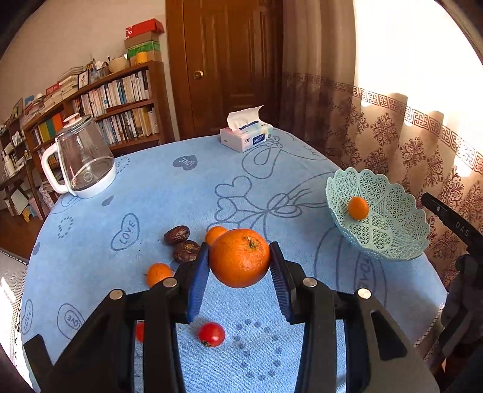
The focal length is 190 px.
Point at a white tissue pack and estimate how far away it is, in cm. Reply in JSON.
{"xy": [245, 131], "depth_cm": 46.8}
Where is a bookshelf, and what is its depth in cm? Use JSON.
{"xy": [158, 100], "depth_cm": 103.3}
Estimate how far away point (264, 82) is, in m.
1.178
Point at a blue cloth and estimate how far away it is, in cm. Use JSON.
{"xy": [98, 245], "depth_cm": 25.6}
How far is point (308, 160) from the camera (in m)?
0.438
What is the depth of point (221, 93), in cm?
121.3
